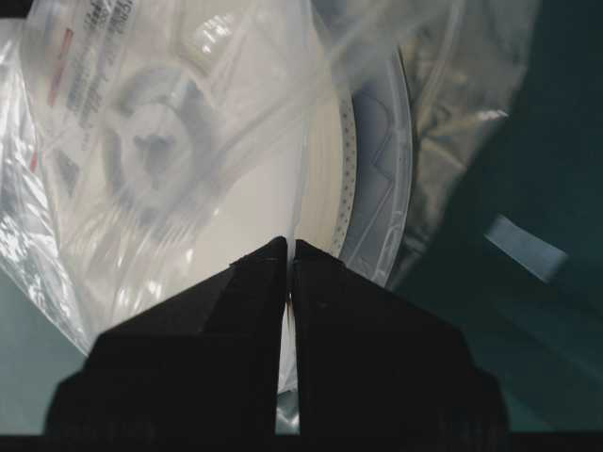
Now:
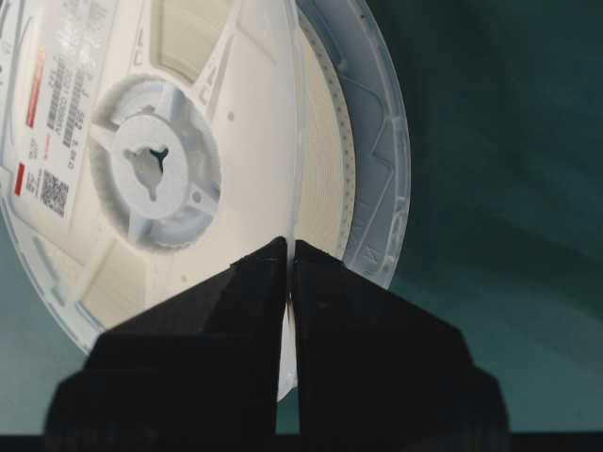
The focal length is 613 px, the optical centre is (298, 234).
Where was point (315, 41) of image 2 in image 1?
moved
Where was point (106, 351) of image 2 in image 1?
on the gripper
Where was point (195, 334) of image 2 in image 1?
on the gripper
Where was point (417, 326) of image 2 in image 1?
on the gripper
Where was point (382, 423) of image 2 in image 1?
on the gripper
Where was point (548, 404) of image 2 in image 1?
out of view
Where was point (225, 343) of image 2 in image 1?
on the gripper
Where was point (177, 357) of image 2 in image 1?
on the gripper
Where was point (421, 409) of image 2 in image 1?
on the gripper
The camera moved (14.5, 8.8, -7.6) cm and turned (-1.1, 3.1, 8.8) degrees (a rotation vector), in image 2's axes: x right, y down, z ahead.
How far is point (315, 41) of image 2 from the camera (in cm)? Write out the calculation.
Same point in image 1: it moved, so can't triangulate
Depth ≈ 16.7 cm
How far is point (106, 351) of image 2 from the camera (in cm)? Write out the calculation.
Same point in image 1: it moves with the camera, so can't triangulate
Depth ≈ 8.3 cm
